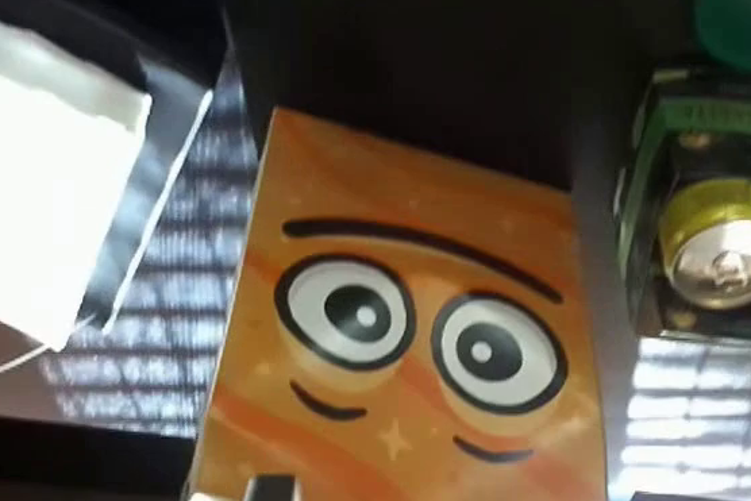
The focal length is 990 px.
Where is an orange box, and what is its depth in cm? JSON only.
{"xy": [404, 376], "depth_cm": 47.0}
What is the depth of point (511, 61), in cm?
56.4
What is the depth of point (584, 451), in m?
0.473
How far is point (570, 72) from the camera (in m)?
0.569
